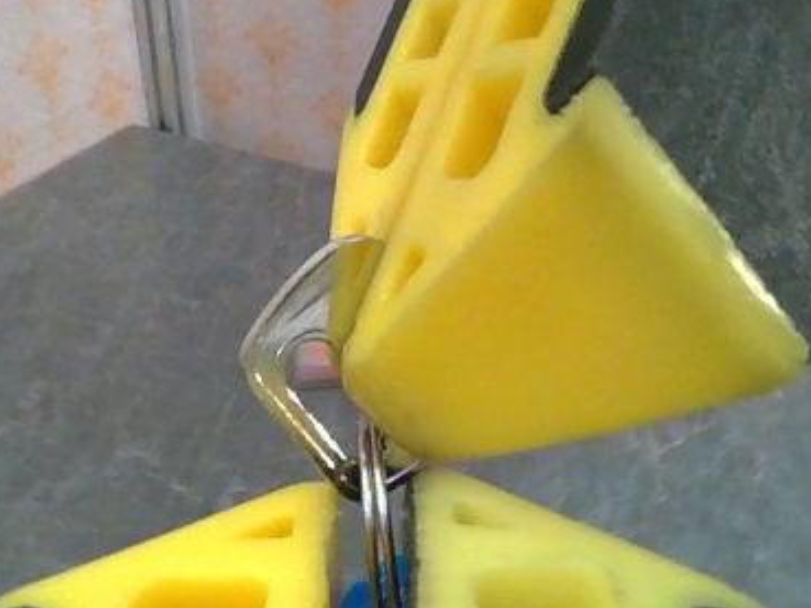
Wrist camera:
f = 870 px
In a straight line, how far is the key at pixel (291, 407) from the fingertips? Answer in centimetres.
approximately 1.9 centimetres
